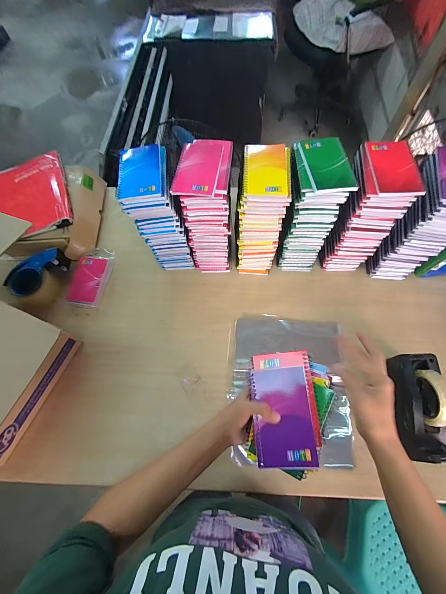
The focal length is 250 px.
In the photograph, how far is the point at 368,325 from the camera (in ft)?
2.102

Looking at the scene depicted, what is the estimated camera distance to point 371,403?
307 millimetres

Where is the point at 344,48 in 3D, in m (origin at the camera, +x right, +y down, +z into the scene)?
(0.935, -1.884, 2.040)

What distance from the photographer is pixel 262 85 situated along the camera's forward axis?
1867mm

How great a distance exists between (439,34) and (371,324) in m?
1.992

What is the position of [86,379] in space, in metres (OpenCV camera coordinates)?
(-0.334, 0.205, 0.606)

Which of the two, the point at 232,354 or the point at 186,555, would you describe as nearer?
the point at 186,555

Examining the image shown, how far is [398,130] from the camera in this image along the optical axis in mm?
1828

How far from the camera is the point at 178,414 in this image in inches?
21.87

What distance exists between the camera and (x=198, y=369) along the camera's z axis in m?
0.604

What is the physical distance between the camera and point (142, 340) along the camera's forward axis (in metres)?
0.647

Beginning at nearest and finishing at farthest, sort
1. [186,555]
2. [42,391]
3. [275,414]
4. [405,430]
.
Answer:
[186,555], [275,414], [405,430], [42,391]

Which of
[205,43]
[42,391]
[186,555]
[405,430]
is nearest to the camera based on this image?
[186,555]

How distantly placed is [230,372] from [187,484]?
271 millimetres

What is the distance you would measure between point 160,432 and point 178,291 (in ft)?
1.171

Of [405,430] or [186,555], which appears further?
[405,430]

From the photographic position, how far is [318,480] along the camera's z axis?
490mm

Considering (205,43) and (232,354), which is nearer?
(232,354)

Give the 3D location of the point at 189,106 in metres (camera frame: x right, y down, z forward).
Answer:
(-0.244, -1.404, 1.978)

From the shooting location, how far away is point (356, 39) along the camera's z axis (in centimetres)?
195.9

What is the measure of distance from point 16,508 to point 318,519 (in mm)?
1694

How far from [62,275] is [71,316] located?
0.155 metres

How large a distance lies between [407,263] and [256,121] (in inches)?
73.87
